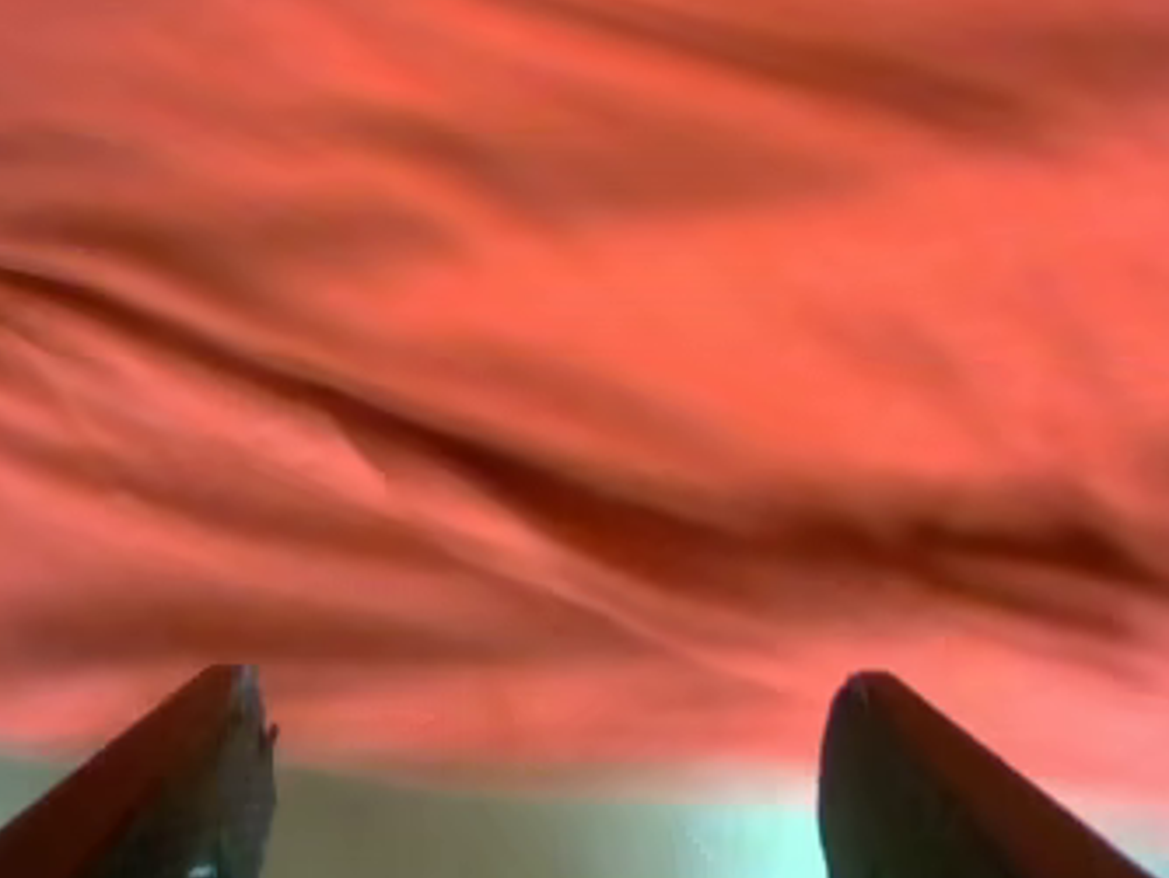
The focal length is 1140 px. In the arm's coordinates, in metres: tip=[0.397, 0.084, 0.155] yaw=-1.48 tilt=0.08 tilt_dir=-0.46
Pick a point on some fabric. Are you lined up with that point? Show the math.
Fabric: pixel (572, 211)
Where the gripper would land: (514, 210)
Gap right in the picture ~ 0.013 m
Gap up in the picture ~ 0.000 m
Picture right, in the arm's axes = (cos(yaw), sin(yaw)) = (cos(-1.48), sin(-1.48)) = (0.091, -0.996)
Picture up, in the arm's axes = (-sin(yaw), cos(yaw)) = (0.996, 0.091)
Move = gap right * picture right + gap up * picture up = 0.013 * (0.091, -0.996) + 0.000 * (0.996, 0.091) = (0.001, -0.013) m
Target = tip + move = (0.397, 0.084) + (0.001, -0.013) = (0.398, 0.071) m
Distance to move = sqrt(0.001**2 + (-0.013)**2) = 0.013 m
Lined up (within 0.02 m)? 0.013 < 0.02, so yes
